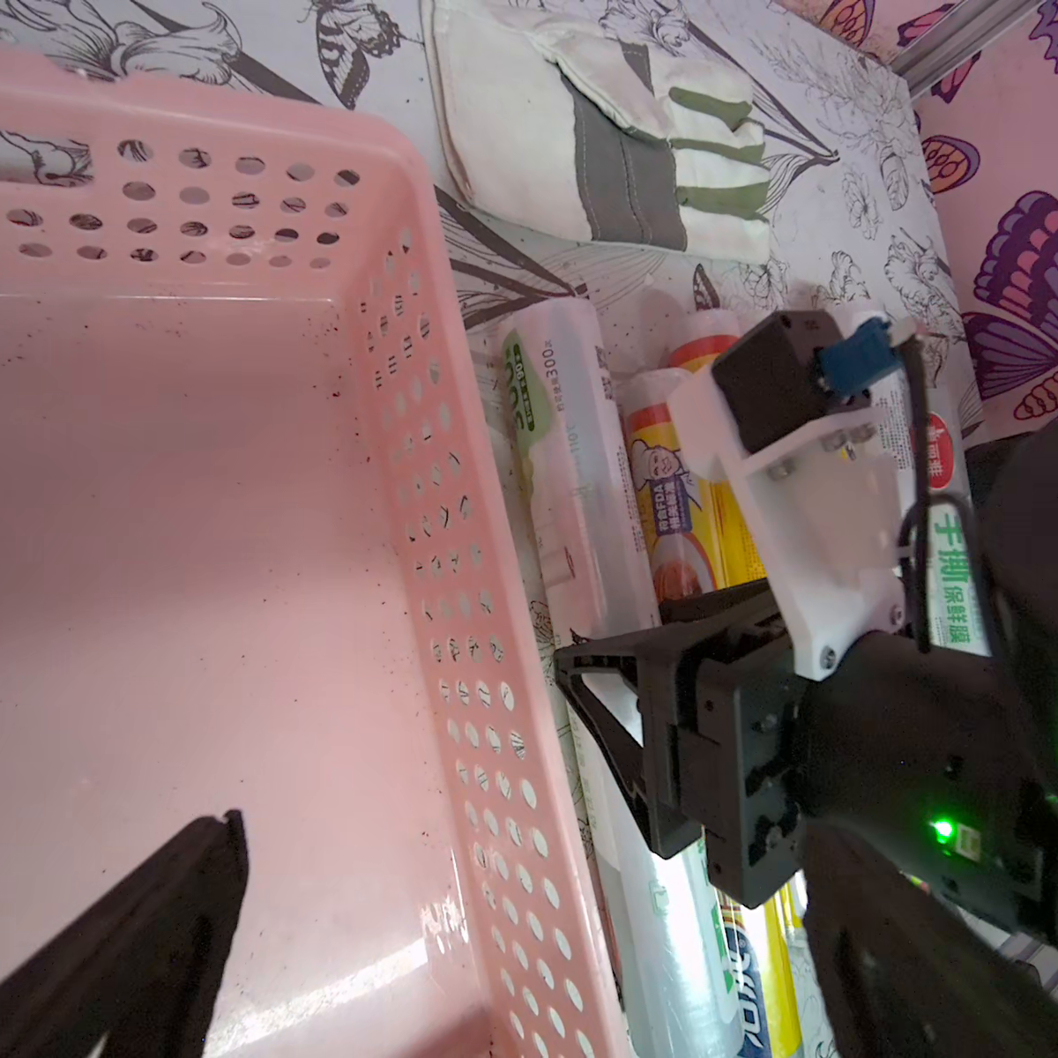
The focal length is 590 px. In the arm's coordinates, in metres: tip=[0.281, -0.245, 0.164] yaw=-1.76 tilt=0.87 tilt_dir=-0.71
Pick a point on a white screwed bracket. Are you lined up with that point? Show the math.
White screwed bracket: at (804, 511)
Going straight down, the gripper lands at: (320, 758)
Gap right in the picture: about 0.094 m
Gap up in the picture: about 0.068 m
Picture right, in the arm's axes = (cos(yaw), sin(yaw)) = (cos(-1.76), sin(-1.76)) = (-0.188, -0.982)
Picture up, in the arm's axes = (-sin(yaw), cos(yaw)) = (0.982, -0.188)
Move = gap right * picture right + gap up * picture up = 0.094 * (-0.188, -0.982) + 0.068 * (0.982, -0.188) = (0.049, -0.105) m
Goal = tip + move = (0.281, -0.245) + (0.049, -0.105) = (0.330, -0.350) m
Distance to move = sqrt(0.049^2 + (-0.105)^2) = 0.116 m
Lined up (within 0.02 m)? 0.116 >= 0.02, so no
